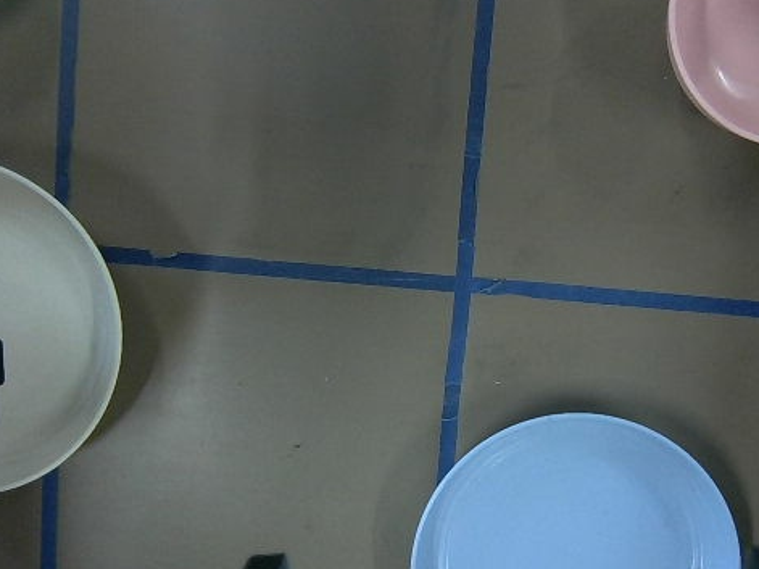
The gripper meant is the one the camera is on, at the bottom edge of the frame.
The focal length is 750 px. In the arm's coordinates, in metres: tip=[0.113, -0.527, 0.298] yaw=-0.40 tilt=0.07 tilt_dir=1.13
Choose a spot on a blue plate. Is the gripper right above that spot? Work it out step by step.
Blue plate: at (576, 548)
Spot straight below the gripper: (477, 372)
Gap right in the picture ≈ 0.060 m
Gap up in the picture ≈ -0.114 m
Picture right, in the arm's axes = (cos(yaw), sin(yaw)) = (cos(-0.40), sin(-0.40)) = (0.921, -0.389)
Picture up, in the arm's axes = (-sin(yaw), cos(yaw)) = (0.389, 0.921)
Move = gap right × picture right + gap up × picture up = 0.060 × (0.921, -0.389) + (-0.114) × (0.389, 0.921) = (0.011, -0.128) m
Target = tip + move = (0.113, -0.527) + (0.011, -0.128) = (0.124, -0.655) m
Length of the move = √(0.011² + (-0.128)²) = 0.128 m
Lined up (within 0.02 m)? 0.128 ≥ 0.02, so no
